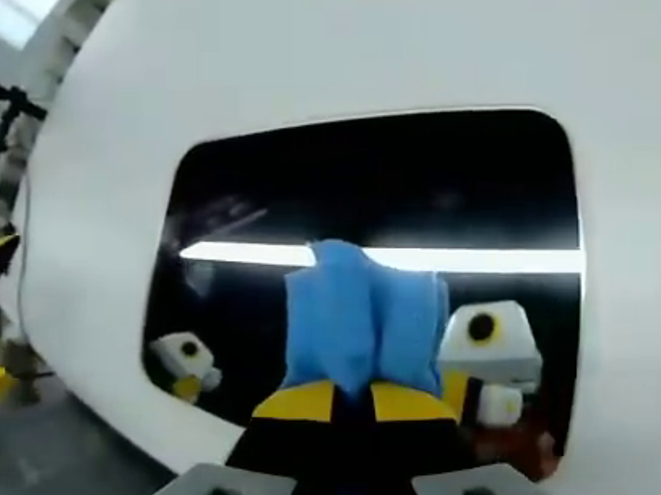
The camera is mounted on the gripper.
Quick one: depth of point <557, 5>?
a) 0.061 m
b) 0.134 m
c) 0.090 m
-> b) 0.134 m
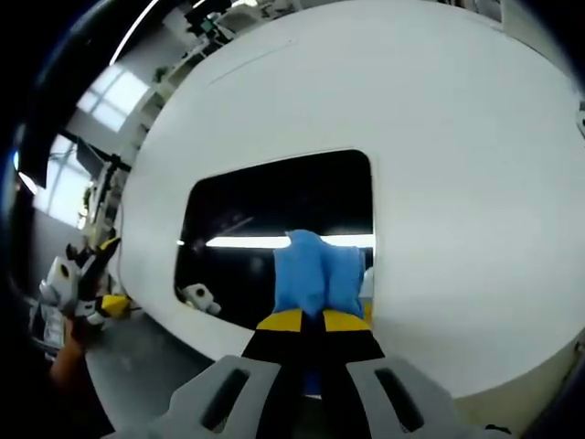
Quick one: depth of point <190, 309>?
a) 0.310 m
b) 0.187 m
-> b) 0.187 m
